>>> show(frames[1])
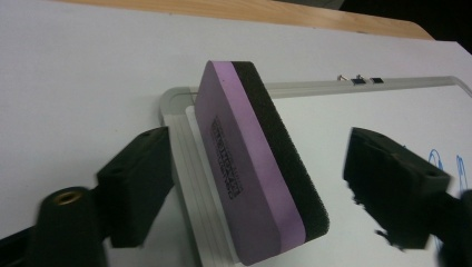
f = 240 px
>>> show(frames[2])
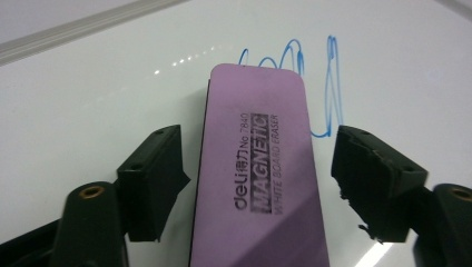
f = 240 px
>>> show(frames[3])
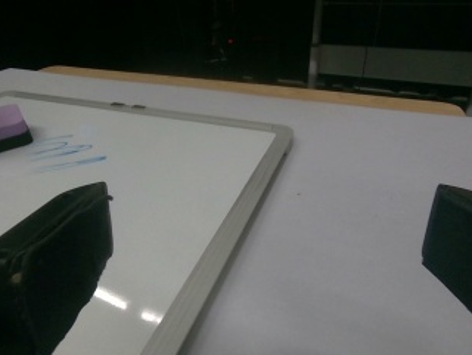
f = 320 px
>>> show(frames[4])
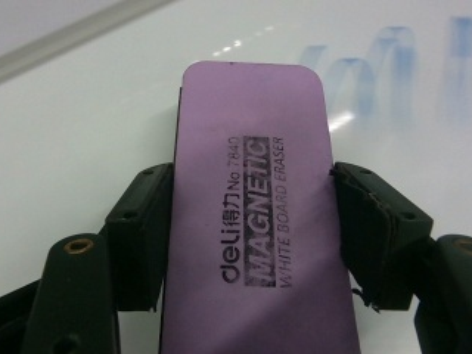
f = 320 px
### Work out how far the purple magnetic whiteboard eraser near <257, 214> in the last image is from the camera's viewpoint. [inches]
3.3 inches

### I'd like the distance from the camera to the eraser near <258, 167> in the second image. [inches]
3.6 inches

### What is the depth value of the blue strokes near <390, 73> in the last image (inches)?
6.0 inches

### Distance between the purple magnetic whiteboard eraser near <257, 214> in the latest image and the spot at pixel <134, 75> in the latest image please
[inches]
4.3 inches

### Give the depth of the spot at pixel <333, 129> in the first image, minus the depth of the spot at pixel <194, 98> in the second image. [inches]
2.5 inches

